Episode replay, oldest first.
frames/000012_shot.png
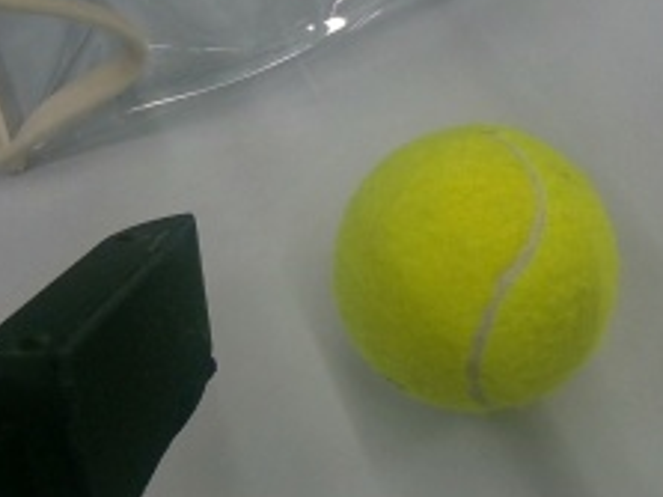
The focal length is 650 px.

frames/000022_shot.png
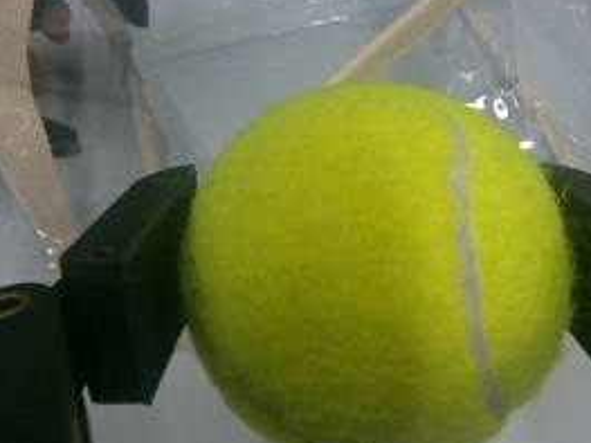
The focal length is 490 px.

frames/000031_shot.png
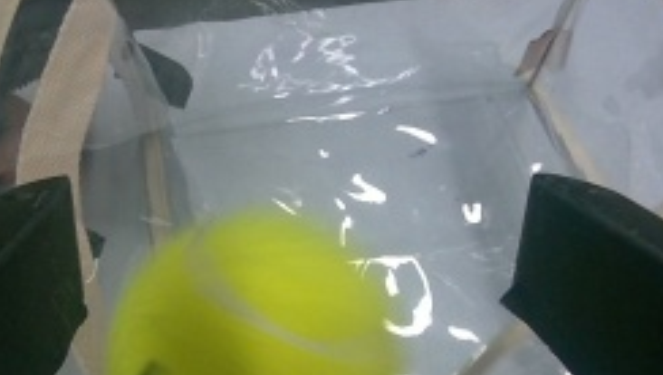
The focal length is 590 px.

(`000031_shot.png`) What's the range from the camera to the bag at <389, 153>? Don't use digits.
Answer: fourteen inches
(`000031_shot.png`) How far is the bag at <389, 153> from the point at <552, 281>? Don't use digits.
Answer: ten inches
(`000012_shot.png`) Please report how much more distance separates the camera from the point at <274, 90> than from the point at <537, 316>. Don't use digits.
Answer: four inches
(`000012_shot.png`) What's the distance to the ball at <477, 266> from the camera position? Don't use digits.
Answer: five inches
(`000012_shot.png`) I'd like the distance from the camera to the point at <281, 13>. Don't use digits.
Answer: ten inches
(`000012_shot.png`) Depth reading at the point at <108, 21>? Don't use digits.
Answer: eight inches
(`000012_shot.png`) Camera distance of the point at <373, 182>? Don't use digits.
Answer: six inches
